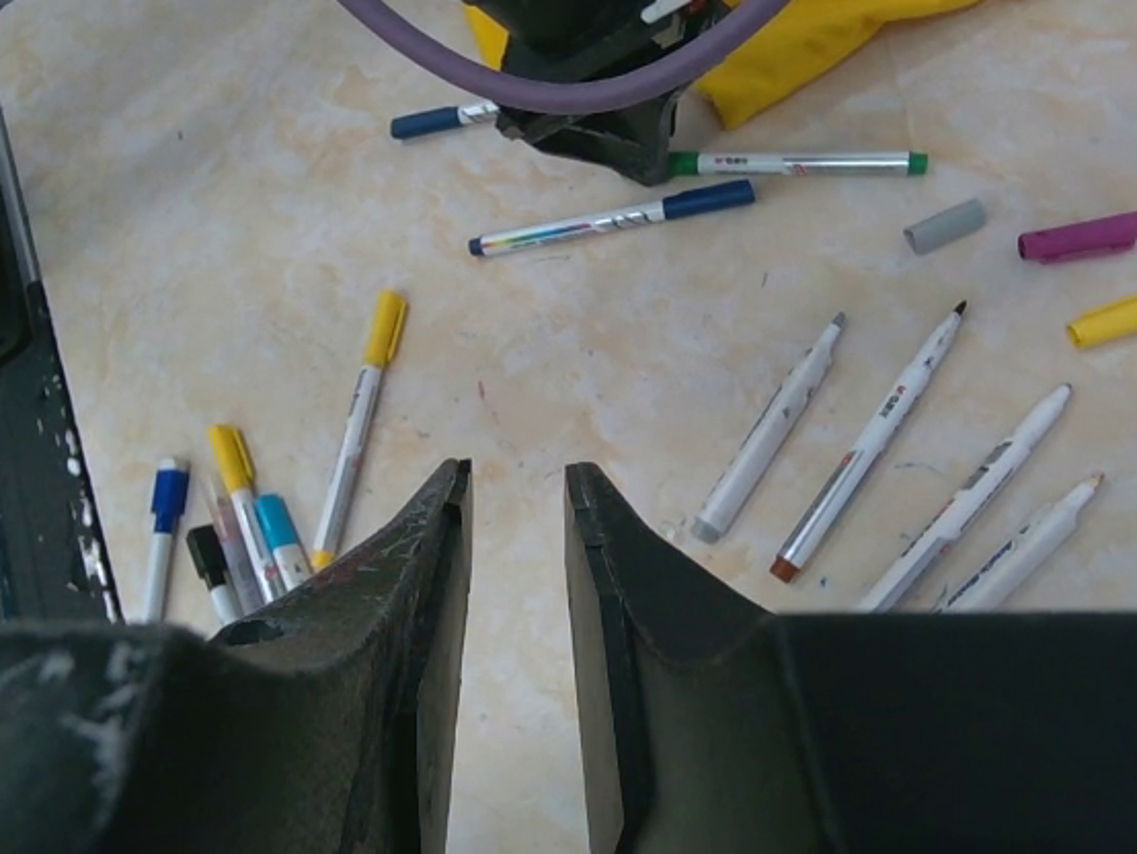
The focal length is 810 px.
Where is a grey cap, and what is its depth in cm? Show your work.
Pixel: (947, 226)
Edge pixels: (907, 244), (984, 209)
Span in pixels = sqrt((984 - 907)**2 + (244 - 209)**2) = 85 px
Physical span ~ 3.4 cm
Distance = focal length * physical span / span in pixels = 810 * 3.4 / 85 = 32.4 cm
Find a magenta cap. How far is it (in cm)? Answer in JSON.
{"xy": [1082, 235], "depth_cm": 31.3}
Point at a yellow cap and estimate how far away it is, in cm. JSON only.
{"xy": [1131, 313], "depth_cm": 29.9}
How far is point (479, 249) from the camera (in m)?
0.408
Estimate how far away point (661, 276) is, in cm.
37.8
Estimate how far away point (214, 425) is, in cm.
42.2
